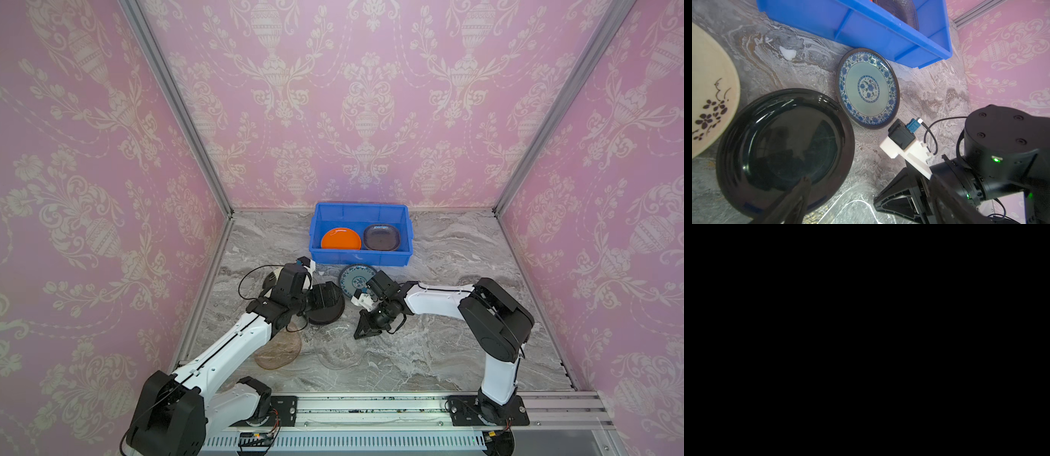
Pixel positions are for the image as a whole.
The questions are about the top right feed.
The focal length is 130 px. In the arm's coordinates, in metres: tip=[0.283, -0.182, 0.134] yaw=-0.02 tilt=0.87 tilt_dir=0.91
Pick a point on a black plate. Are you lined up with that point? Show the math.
Black plate: at (784, 139)
Where the gripper would land, going straight down: (824, 159)
Offset right in the picture ≈ -0.053 m
Offset up in the picture ≈ 0.028 m
Picture right, in the arm's axes = (cos(yaw), sin(yaw)) = (cos(-0.02), sin(-0.02)) = (1.000, -0.020)
Picture up, in the arm's axes = (-sin(yaw), cos(yaw)) = (0.020, 1.000)
Move = offset right × picture right + offset up × picture up = -0.053 × (1.000, -0.020) + 0.028 × (0.020, 1.000) = (-0.052, 0.029) m
Target = tip + move = (0.283, -0.182) + (-0.052, 0.029) = (0.231, -0.153) m
Length of the move = √((-0.052)² + 0.029²) = 0.060 m
Lined up (within 0.02 m)? 0.060 ≥ 0.02, so no
